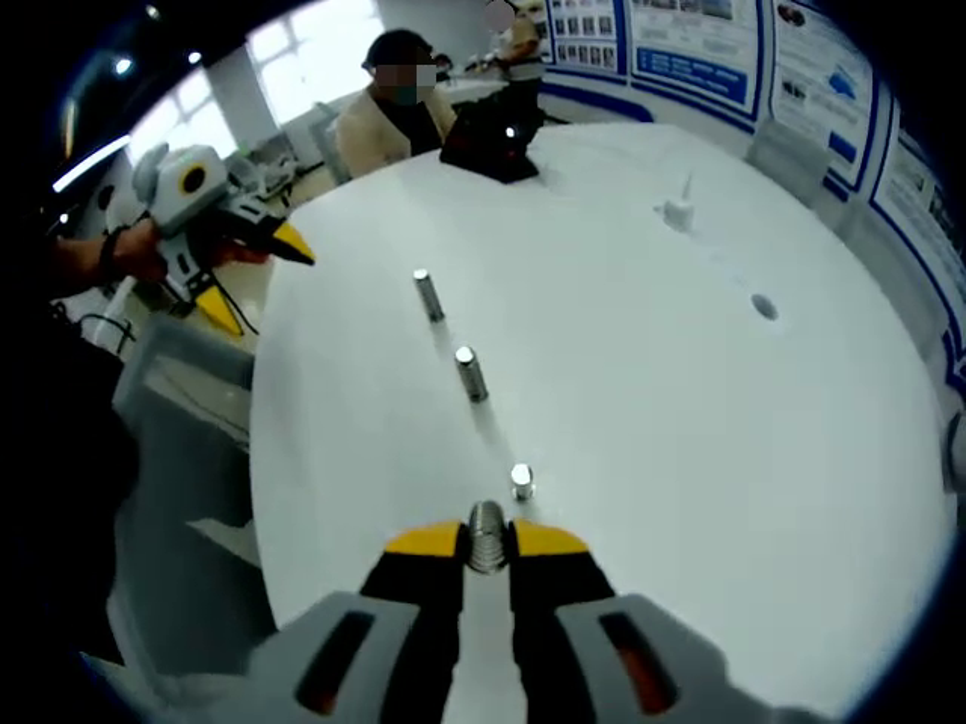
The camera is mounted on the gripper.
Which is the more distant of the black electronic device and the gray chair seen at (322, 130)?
The gray chair
